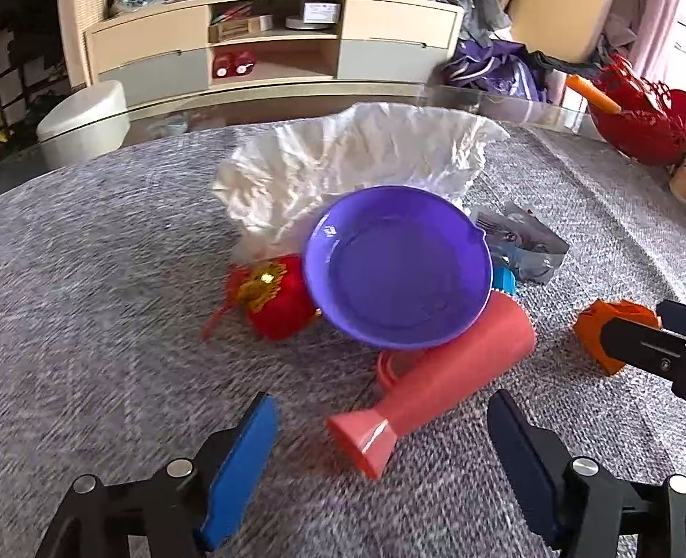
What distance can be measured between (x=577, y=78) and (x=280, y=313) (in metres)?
0.47

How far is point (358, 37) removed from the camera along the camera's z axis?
1.17 m

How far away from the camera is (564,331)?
0.17m

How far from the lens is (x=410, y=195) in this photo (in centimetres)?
15.8

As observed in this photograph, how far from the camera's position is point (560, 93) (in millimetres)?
1274

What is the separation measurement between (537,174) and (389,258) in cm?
22.6

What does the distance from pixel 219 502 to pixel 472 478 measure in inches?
3.99

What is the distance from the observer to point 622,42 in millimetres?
1121

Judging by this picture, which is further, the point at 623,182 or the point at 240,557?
the point at 623,182

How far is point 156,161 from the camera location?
25.8cm

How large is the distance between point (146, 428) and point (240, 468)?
0.243ft

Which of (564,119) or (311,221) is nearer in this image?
(311,221)

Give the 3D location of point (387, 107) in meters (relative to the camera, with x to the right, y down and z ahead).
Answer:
(0.017, -0.074, 0.140)

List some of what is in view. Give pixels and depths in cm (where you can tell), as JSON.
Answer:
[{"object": "red ornament", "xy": [275, 302], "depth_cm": 14.3}, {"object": "orange paper", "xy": [592, 327], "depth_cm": 15.5}, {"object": "grey tablecloth", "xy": [66, 291]}, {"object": "purple bowl", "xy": [397, 267], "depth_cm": 15.2}, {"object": "cluttered low cabinet", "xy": [269, 47], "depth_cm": 128.7}, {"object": "silver foil wrapper", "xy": [524, 238], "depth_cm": 17.9}]

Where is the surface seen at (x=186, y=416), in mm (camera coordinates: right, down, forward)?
(-67, 55, 131)

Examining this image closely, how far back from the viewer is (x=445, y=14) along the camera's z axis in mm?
1120

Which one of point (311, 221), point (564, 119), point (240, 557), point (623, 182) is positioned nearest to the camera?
point (240, 557)

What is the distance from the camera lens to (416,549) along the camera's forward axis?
0.10 meters
